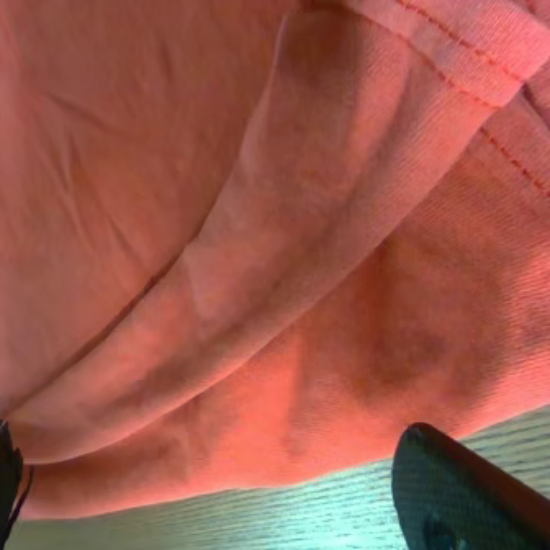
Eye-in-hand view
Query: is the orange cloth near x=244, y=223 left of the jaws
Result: No.
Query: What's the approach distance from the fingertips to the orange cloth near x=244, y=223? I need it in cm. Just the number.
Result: 7.2
